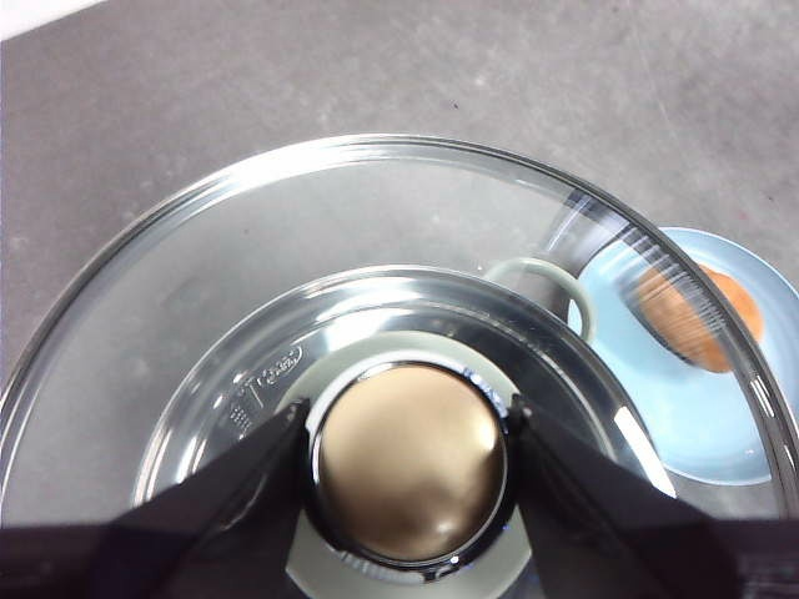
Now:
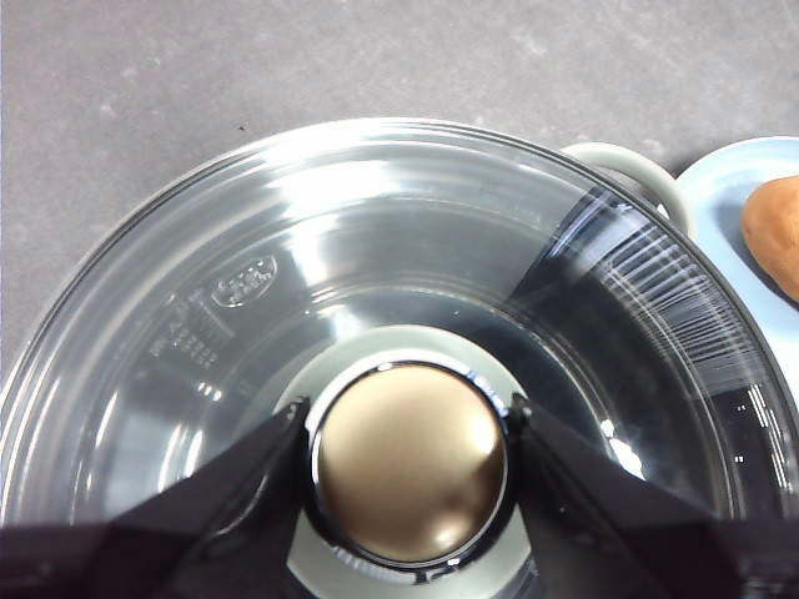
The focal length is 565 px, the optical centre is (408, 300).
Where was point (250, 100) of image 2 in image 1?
[250, 206]
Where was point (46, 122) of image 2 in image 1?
[77, 229]
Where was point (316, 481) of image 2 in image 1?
moved
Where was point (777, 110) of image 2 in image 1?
[663, 202]
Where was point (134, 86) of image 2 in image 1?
[151, 196]
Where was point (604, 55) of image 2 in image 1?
hidden
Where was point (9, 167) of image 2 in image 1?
[47, 269]
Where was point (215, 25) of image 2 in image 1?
[217, 143]
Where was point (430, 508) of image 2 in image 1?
moved
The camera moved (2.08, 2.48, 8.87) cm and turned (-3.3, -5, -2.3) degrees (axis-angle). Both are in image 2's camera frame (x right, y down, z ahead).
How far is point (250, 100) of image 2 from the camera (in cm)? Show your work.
Match in image 1: (250, 206)
Lens distortion: small
Without the rotation = (250, 206) rotated by (3.3, 5, 2.3) degrees = (305, 169)
Disparity in y = 169 - 100 = 69 px
Pixels from centre = 169 - 300 = -131 px
Depth = (focal length * move down - pixels from centre * move ahead) / disparity = (565 * 2.48 - (-131) * 8.87) / 69 = (1401.2 - (-1161.97)) / 69 = 2563.17 / 69 = 37.1 cm
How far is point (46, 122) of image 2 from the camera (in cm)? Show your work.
Match in image 1: (77, 229)
Lens distortion: small
Without the rotation = (77, 229) rotated by (3.3, 5, 2.3) degrees = (141, 188)
Disparity in x = 141 - 46 = 95 px
Pixels from centre = 141 - 408 = -267 px
Depth = (focal length * move right - pixels from centre * move ahead) / disparity = (565 * 2.08 - (-267) * 8.87) / 95 = (1175.2 - (-2368.29)) / 95 = 3543.49 / 95 = 37.3 cm
